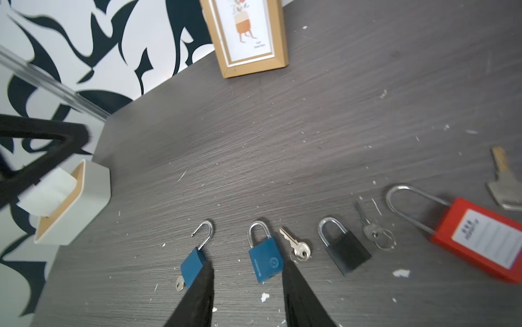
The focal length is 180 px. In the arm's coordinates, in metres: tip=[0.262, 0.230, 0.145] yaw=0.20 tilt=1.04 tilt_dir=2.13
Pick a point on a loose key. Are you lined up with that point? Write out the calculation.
Loose key: pixel (299, 249)
Where the gripper would land if lowered vertically: (310, 267)
Offset right in the image: about -0.009 m
Offset up in the image: about 0.016 m
Image right, in the arm's axes = (cos(yaw), sin(yaw)) = (cos(0.20), sin(0.20)) = (0.980, 0.199)
Image up, in the arm's axes = (-sin(yaw), cos(yaw)) = (-0.199, 0.980)
Move = offset right * image right + offset up * image up = -0.009 * (0.980, 0.199) + 0.016 * (-0.199, 0.980) = (-0.012, 0.014) m
Goal = tip + move = (0.262, 0.230) + (-0.012, 0.014) = (0.250, 0.244) m
Length of the move = sqrt((-0.012)^2 + 0.014^2) = 0.018 m
Lined up (within 0.02 m)? 0.018 < 0.02, so yes
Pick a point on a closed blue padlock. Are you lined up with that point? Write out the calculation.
Closed blue padlock: pixel (265, 263)
Where the gripper would land if lowered vertically: (310, 267)
Offset right in the image: about -0.047 m
Offset up in the image: about 0.003 m
Image right, in the arm's axes = (cos(yaw), sin(yaw)) = (cos(0.20), sin(0.20)) = (0.980, 0.199)
Image up, in the arm's axes = (-sin(yaw), cos(yaw)) = (-0.199, 0.980)
Move = offset right * image right + offset up * image up = -0.047 * (0.980, 0.199) + 0.003 * (-0.199, 0.980) = (-0.047, -0.006) m
Goal = tip + move = (0.262, 0.230) + (-0.047, -0.006) = (0.215, 0.224) m
Length of the move = sqrt((-0.047)^2 + (-0.006)^2) = 0.047 m
Lined up (within 0.02 m)? 0.047 >= 0.02, so no
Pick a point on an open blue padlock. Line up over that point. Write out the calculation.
Open blue padlock: pixel (193, 262)
Where the gripper would land if lowered vertically: (310, 267)
Offset right in the image: about -0.155 m
Offset up in the image: about 0.007 m
Image right, in the arm's axes = (cos(yaw), sin(yaw)) = (cos(0.20), sin(0.20)) = (0.980, 0.199)
Image up, in the arm's axes = (-sin(yaw), cos(yaw)) = (-0.199, 0.980)
Move = offset right * image right + offset up * image up = -0.155 * (0.980, 0.199) + 0.007 * (-0.199, 0.980) = (-0.153, -0.024) m
Goal = tip + move = (0.262, 0.230) + (-0.153, -0.024) = (0.109, 0.206) m
Length of the move = sqrt((-0.153)^2 + (-0.024)^2) = 0.155 m
Lined up before moving (within 0.02 m)? 0.155 >= 0.02, so no
